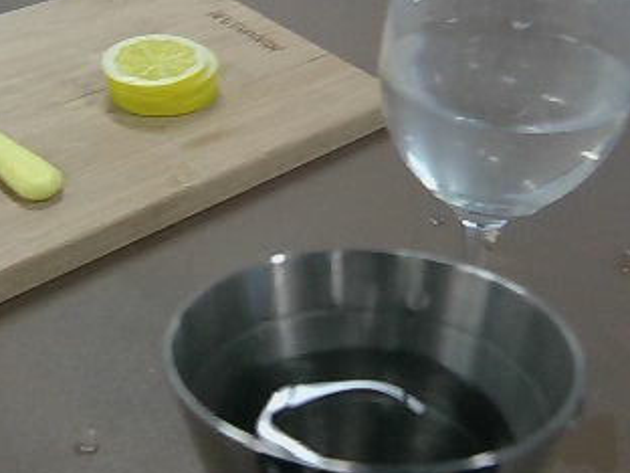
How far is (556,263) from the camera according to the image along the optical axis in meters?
0.437

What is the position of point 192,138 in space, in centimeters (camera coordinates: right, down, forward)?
(-6.3, -5.0, 48.0)

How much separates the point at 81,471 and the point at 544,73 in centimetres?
21.0

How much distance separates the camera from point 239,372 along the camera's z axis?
0.190 meters

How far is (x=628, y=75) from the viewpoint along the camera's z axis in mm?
264

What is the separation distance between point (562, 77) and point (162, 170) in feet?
0.813

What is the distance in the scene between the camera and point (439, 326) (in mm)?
196

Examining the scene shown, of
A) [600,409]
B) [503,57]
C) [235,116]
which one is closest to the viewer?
[503,57]

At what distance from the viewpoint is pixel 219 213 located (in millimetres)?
458

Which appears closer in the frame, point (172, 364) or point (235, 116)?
point (172, 364)

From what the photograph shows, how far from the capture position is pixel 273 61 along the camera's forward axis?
21.64 inches

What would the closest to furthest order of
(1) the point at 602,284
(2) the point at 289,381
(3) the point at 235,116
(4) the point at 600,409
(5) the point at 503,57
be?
(2) the point at 289,381 < (5) the point at 503,57 < (4) the point at 600,409 < (1) the point at 602,284 < (3) the point at 235,116

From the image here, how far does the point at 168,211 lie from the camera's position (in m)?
0.443

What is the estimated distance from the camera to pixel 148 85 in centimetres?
48.3

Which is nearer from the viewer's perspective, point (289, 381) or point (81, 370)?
point (289, 381)

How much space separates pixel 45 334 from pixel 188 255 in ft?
0.247

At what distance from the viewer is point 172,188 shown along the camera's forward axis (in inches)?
17.49

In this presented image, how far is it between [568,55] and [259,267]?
11.2cm

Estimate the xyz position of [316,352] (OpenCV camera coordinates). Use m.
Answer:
(0.000, 0.024, 0.198)

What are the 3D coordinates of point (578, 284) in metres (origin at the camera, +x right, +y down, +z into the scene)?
(0.117, 0.021, 0.426)

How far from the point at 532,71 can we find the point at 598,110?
24mm

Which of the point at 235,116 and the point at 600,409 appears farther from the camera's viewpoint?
the point at 235,116

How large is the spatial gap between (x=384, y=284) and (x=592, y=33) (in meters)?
0.101
